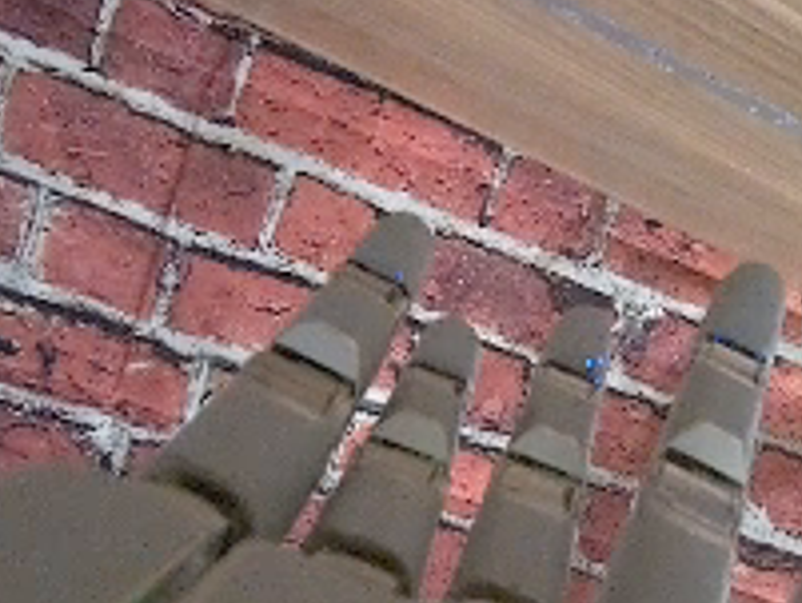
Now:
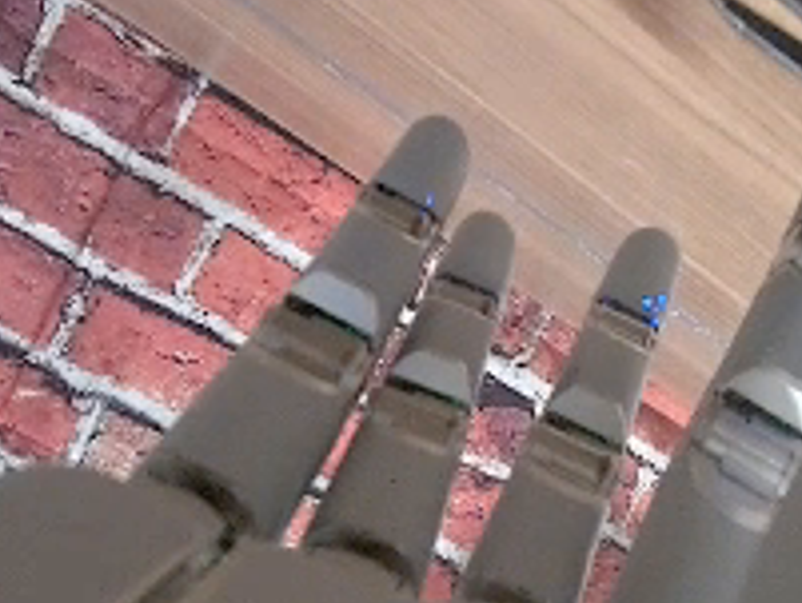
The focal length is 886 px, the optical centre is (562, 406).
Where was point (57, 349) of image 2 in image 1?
[160, 319]
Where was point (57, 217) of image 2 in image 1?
[141, 193]
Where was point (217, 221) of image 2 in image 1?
[288, 170]
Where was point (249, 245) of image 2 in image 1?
[322, 188]
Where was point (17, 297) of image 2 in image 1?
[116, 276]
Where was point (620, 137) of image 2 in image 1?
out of view
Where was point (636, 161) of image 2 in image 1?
out of view
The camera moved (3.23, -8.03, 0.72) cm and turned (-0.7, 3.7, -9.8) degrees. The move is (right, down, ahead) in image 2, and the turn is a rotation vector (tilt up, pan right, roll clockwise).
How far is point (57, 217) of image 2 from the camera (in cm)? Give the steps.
Match in image 1: (141, 193)
Lens distortion: small, but non-square pixels can throw off triangulation
Depth by eye ≈ 59.6 cm
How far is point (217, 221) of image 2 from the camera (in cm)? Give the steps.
Match in image 1: (288, 170)
Lens distortion: small, but non-square pixels can throw off triangulation
Depth by eye ≈ 62.3 cm
